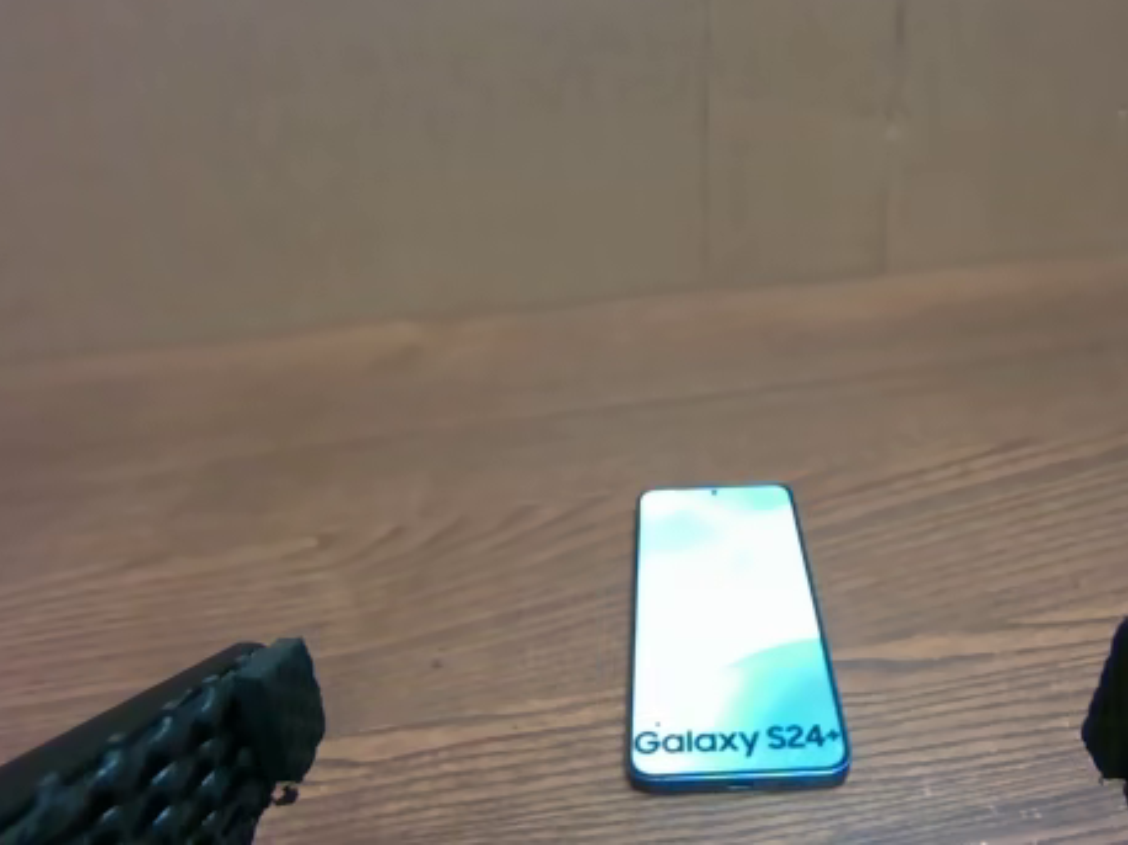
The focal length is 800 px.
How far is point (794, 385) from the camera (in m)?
0.500
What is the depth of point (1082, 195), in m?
0.660
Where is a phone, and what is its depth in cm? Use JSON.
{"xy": [727, 634], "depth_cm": 31.5}
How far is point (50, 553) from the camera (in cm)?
38.2
